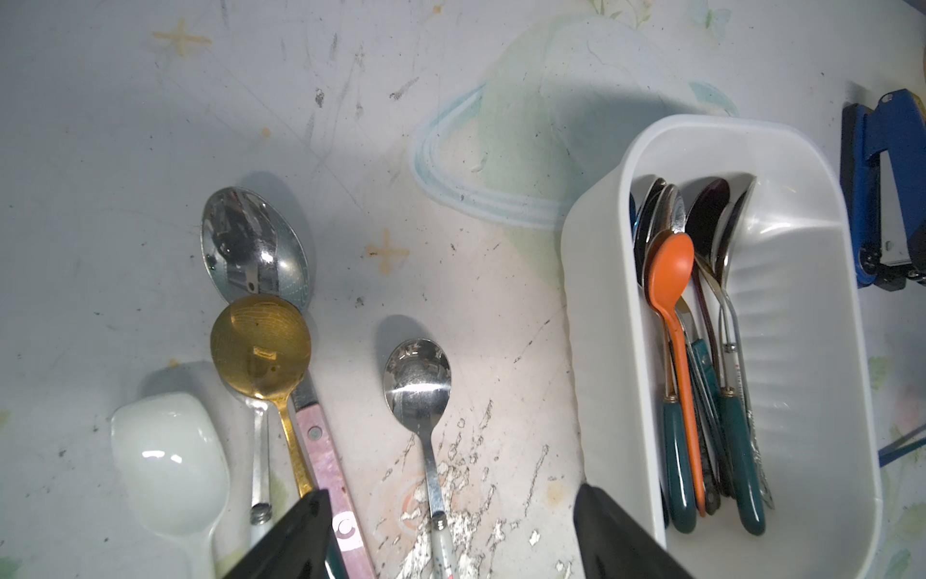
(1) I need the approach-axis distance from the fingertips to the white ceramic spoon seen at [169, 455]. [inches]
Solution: Approximately 1.4 in.
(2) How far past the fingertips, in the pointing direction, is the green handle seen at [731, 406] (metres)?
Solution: Approximately 0.101 m.
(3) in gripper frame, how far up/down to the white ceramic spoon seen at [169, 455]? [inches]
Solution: Down by 1.1 in.
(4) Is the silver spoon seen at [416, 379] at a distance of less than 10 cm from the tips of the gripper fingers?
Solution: Yes.
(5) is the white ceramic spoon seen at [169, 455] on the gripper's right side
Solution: No.
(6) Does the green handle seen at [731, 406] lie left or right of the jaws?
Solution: Right.
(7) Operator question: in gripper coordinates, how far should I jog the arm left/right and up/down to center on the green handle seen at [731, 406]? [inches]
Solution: Right by 7.2 in; down by 2.5 in.
